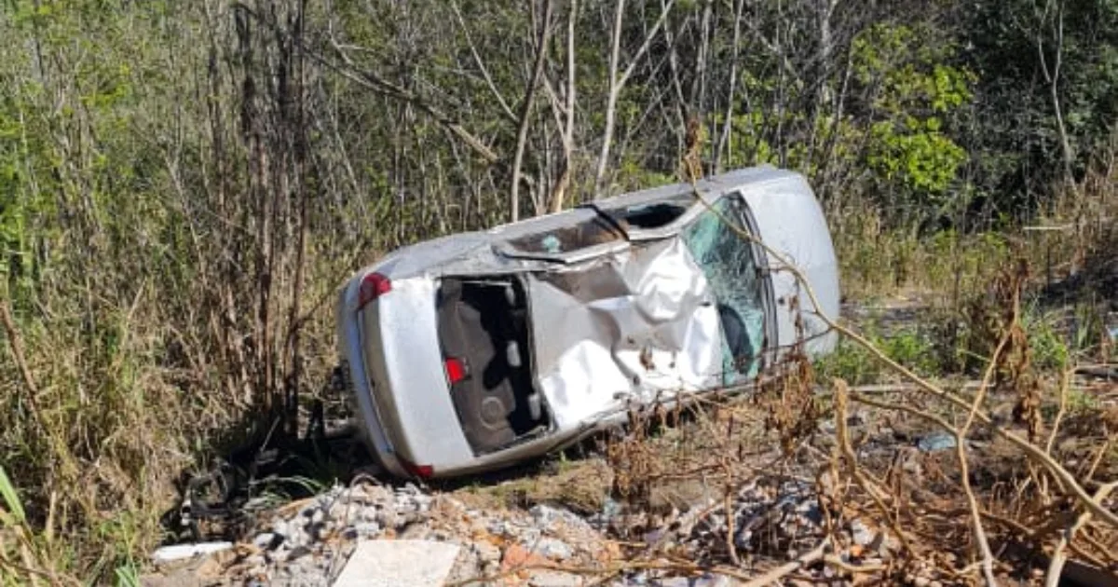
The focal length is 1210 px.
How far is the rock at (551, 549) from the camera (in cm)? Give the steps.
Edge pixels: (536, 542), (572, 555)
Real size ≈ 15.8 cm
Size in the image = √((572 - 536)² + (555 - 542)²) = 38 px
Distance = focal length · real size / size in the image = 1210 · 15.8 / 38 = 503.1 cm
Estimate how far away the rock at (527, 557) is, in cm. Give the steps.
Edge pixels: (501, 566), (552, 562)
Real size ≈ 20.7 cm
Size in the image = √((552 - 501)² + (566 - 562)²) = 51 px
Distance = focal length · real size / size in the image = 1210 · 20.7 / 51 = 491.1 cm
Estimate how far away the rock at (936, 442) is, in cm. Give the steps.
Edge pixels: (916, 445), (955, 438)
Real size ≈ 18.3 cm
Size in the image = √((955 - 916)² + (445 - 438)²) = 40 px
Distance = focal length · real size / size in the image = 1210 · 18.3 / 40 = 553.6 cm
